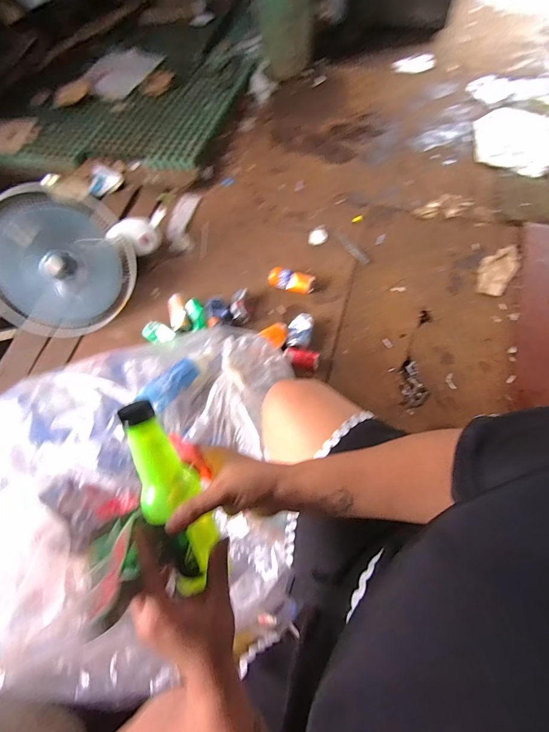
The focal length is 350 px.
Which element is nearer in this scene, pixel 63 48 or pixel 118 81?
pixel 118 81

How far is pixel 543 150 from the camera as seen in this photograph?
1.38 meters

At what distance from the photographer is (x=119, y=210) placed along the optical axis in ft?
4.80

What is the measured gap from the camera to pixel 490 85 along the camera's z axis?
158.6 cm

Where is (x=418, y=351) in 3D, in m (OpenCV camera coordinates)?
(0.450, -0.044, 1.105)

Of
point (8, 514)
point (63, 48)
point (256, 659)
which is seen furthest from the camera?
point (63, 48)

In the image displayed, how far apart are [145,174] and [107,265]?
1.678 ft

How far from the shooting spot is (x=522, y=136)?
143.3 cm

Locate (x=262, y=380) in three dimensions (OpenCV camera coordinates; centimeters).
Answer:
(-3.1, 3.6, 90.6)

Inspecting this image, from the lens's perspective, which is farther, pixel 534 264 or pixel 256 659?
pixel 534 264

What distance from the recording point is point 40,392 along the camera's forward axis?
844mm

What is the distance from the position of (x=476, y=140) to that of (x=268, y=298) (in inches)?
45.42

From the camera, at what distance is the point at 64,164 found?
4.932ft

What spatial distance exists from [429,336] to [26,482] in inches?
44.48

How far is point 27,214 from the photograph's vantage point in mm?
1088

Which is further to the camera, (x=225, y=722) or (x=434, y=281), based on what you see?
(x=434, y=281)

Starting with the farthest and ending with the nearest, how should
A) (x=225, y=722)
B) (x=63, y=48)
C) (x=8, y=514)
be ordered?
(x=63, y=48), (x=8, y=514), (x=225, y=722)

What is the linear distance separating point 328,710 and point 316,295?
41.97 inches

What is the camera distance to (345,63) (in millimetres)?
1911

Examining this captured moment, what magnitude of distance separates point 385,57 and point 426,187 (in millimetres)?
1037

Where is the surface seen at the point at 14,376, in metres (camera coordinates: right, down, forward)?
(-0.831, 0.033, 1.133)

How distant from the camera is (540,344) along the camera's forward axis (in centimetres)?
106.7

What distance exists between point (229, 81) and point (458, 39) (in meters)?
1.22
